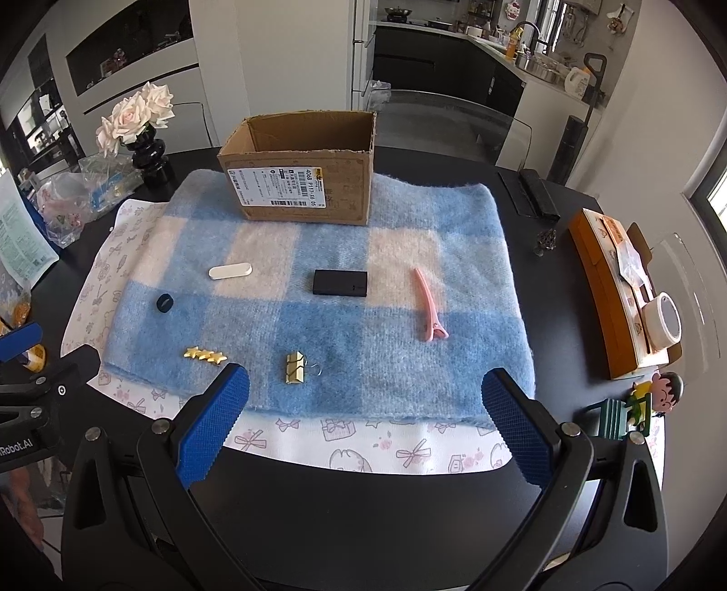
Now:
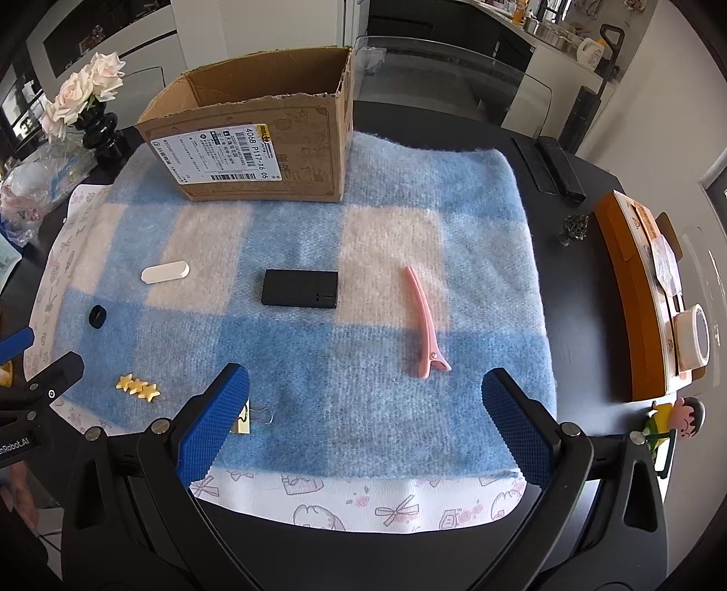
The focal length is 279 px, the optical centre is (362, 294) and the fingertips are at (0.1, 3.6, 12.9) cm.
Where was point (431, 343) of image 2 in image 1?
[433, 319]
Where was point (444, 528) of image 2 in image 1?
[452, 471]
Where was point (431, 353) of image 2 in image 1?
[433, 324]
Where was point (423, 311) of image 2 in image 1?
[427, 298]
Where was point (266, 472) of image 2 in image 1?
[311, 417]
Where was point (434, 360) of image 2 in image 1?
[436, 328]
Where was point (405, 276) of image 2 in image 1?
[414, 275]
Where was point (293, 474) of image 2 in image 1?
[333, 418]
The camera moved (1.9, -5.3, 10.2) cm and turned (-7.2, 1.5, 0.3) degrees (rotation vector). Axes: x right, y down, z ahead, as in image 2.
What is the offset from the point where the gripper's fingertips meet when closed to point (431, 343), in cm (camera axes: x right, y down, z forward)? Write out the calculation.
Match in image 1: (433, 319)
Lens distortion: small
Corrected for the turn = (433, 319) rotated by (7.2, -1.5, -0.3) degrees = (425, 283)
Shift in y = 283 − 343 = -60 px
Pixels from centre = 283 − 294 = -11 px
Depth = (focal length × move down − pixels from centre × move ahead) ÷ shift = (279 × (-5.3) − (-11) × 10.2) ÷ (-60) = (-1478.7 − (-112.2)) ÷ (-60) = -1366.5 ÷ (-60) = 22.8 cm
Right of the camera ≈ 5.9 cm
Down from the camera ≈ 4.1 cm
Offset = (right, down, depth) − fingertips = (5.9, 4.1, 22.8) − (0.1, 3.6, 12.9) = (5.8, 0.5, 9.9) cm
If I closed now, would that point be between the fingertips? no
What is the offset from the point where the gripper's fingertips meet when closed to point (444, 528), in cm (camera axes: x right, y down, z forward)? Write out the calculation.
Match in image 1: (452, 471)
Lens distortion: too large to triangulate
Estimated depth ≈ 15.4 cm
Right of the camera ≈ 6.5 cm
Down from the camera ≈ 18.3 cm
Offset = (right, down, depth) − fingertips = (6.5, 18.3, 15.4) − (0.1, 3.6, 12.9) = (6.4, 14.7, 2.5) cm
If I closed now, would that point be between the fingertips? no
